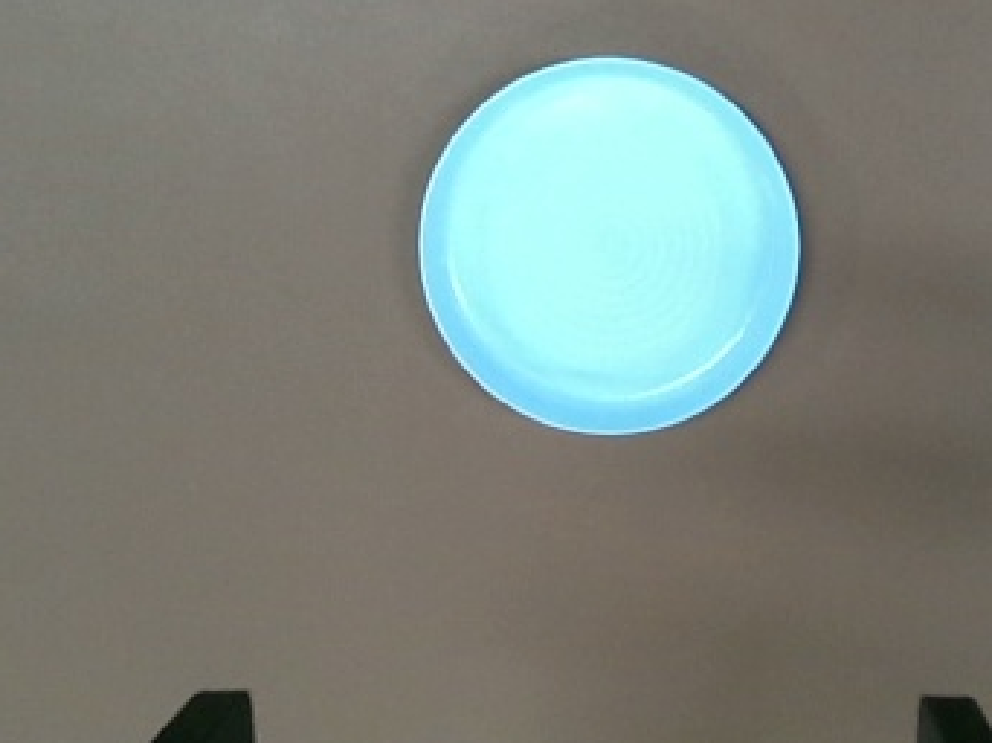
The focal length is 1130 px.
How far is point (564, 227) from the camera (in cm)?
56.3
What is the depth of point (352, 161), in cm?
56.1
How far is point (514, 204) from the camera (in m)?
0.560
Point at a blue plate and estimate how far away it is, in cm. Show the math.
Position in the image: (610, 245)
Endpoints: (419, 246), (802, 246)
Size in pixels = 802 - 419 = 383 px
Real size ≈ 18.8 cm
Distance from the camera = focal length * real size / size in pixels = 1130 * 18.8 / 383 = 55.5 cm
